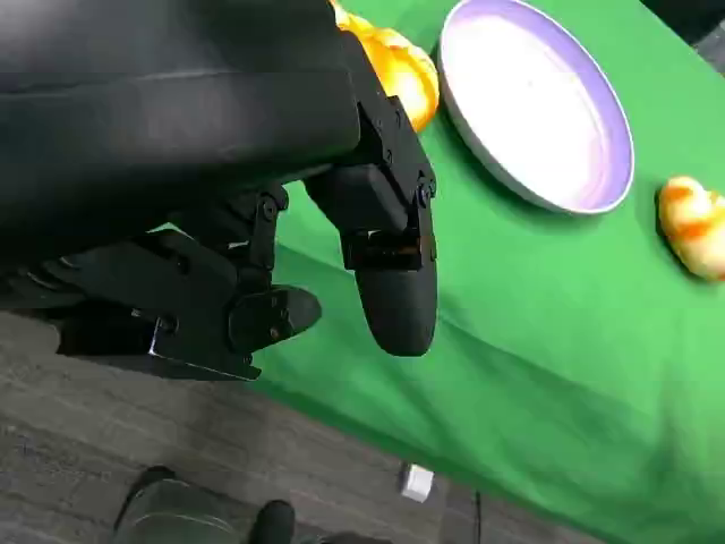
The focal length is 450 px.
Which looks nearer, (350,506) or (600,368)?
(600,368)

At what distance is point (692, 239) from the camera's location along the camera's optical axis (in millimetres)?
366

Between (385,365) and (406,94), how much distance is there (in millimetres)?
152

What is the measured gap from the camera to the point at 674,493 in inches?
11.87

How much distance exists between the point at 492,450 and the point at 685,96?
50.1cm

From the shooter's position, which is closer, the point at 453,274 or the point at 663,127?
the point at 453,274

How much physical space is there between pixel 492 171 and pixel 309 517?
0.84 m

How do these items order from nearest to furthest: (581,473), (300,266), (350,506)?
(300,266) < (581,473) < (350,506)

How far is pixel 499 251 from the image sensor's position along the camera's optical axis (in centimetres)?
29.5

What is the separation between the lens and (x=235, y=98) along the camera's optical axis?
6.5 cm

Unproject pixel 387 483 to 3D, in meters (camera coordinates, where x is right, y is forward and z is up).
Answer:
(0.043, 0.982, -0.465)

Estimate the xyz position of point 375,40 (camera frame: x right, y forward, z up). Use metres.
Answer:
(0.004, 0.259, 0.137)

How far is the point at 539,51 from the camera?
1.281 ft

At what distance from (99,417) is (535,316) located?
0.81 m

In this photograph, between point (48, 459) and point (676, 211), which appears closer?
point (676, 211)

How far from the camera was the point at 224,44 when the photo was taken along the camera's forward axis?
0.213ft

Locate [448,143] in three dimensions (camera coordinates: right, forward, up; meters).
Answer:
(0.055, 0.307, 0.090)

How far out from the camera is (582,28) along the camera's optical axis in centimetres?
46.3

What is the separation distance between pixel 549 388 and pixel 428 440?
0.08 m

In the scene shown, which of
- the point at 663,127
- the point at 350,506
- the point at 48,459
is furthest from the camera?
the point at 350,506

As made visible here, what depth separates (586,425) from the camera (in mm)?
288

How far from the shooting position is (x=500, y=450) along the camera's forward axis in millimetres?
279

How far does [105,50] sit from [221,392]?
0.92 meters
